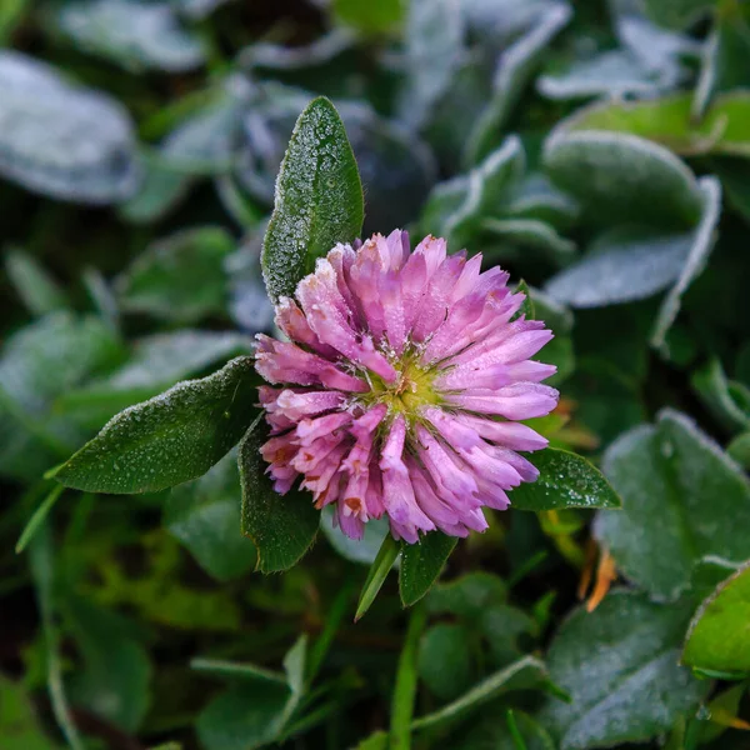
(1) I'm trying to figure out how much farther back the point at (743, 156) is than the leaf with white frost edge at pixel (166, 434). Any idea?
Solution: 5.2 cm
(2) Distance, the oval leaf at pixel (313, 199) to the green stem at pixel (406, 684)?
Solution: 5.7 cm
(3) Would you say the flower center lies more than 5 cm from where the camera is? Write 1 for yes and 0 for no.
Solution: 1
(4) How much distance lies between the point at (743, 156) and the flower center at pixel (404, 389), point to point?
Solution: 7.5 cm
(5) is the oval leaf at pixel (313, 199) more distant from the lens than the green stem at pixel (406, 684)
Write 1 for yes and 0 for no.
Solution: 0
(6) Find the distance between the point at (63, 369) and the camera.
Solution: 18.6 cm
